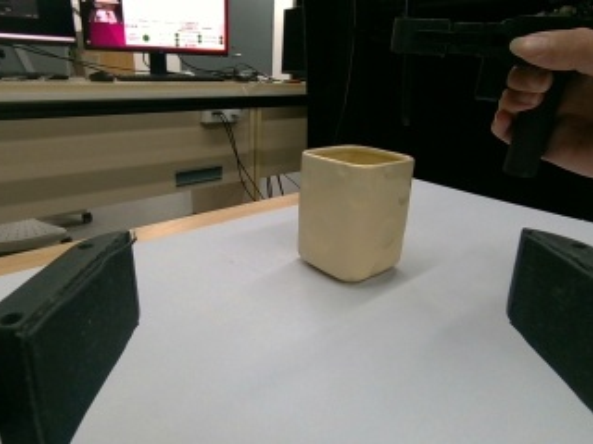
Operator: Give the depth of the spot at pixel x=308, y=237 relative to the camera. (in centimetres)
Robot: 37.7 cm.
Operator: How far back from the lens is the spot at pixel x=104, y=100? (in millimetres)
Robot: 1025 mm.
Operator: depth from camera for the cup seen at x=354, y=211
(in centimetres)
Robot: 33.5 cm.
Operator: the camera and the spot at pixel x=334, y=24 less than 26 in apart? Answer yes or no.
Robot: No.
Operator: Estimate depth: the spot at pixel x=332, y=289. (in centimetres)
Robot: 35.8 cm.
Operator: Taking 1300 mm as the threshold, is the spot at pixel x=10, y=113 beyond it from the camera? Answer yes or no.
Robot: No.
